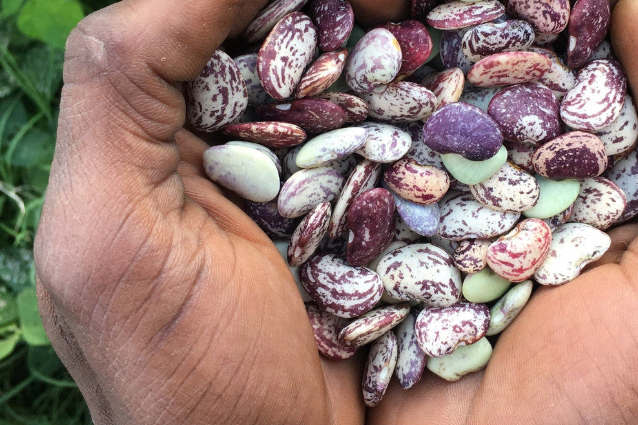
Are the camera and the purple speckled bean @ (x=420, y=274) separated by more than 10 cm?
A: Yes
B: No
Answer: A
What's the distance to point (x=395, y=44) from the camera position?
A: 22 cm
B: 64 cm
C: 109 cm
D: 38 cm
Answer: A
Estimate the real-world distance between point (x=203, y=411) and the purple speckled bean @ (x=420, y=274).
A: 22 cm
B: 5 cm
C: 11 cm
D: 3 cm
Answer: B
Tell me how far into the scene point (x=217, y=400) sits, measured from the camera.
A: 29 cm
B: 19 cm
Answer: B
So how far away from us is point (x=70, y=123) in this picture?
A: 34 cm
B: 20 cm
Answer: B
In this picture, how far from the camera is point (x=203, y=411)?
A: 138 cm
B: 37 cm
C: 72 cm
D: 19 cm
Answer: D
